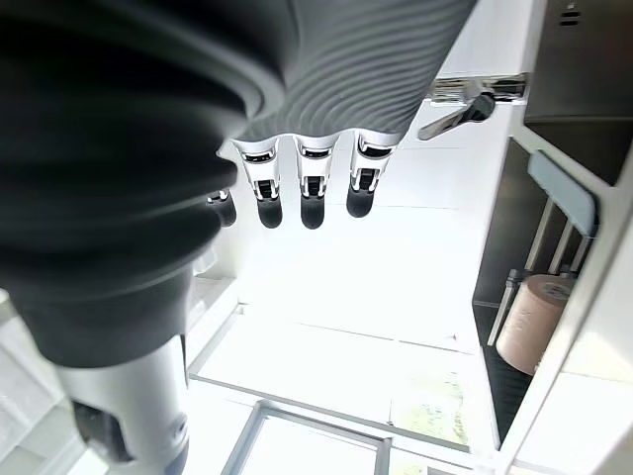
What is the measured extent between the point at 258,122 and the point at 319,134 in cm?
2.3

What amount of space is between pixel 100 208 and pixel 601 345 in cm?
32.5

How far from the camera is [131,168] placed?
2.00 inches

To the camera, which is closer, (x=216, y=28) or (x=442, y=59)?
(x=216, y=28)

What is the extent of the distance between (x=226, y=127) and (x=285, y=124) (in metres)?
0.032

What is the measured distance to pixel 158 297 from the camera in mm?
66

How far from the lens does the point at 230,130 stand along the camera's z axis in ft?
0.213

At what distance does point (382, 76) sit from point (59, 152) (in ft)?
0.232

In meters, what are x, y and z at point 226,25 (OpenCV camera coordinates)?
(-0.012, -0.036, 0.049)

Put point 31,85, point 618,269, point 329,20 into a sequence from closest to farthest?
point 31,85 → point 329,20 → point 618,269

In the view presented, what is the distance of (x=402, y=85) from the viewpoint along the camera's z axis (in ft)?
0.272

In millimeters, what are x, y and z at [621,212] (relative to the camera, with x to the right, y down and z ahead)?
(224, -28, 216)

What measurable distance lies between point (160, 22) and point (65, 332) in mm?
57

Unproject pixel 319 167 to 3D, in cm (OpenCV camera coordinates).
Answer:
(1.0, -4.4, 16.0)

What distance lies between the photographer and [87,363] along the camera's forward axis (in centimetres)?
6.4

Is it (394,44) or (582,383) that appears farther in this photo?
(582,383)

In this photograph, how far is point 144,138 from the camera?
0.051 metres

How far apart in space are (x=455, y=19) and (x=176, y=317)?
0.300 ft

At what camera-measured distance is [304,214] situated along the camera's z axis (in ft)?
0.633

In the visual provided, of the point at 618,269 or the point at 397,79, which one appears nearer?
the point at 397,79

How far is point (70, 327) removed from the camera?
0.060 meters

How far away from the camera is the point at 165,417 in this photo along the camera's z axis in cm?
8.1

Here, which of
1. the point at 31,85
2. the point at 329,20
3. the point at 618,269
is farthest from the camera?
the point at 618,269
